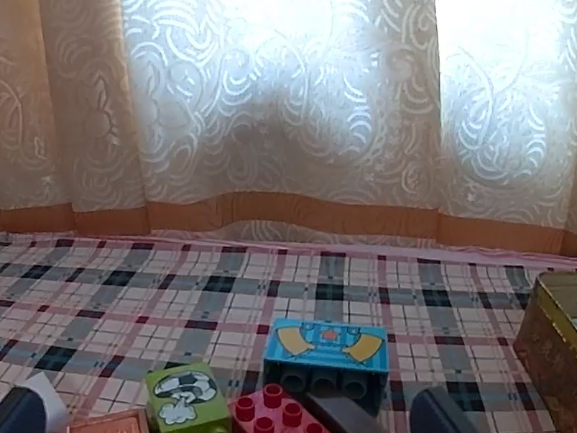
Operator: Which side of the frame, left or right, is free of the green cube at [185, 411]?
Robot: right
Operator: Which direction would be a mistaken instruction for sliding from the green cube at [185, 411] over to the blue brick at [325, 361] in this image, left or right?
Robot: left
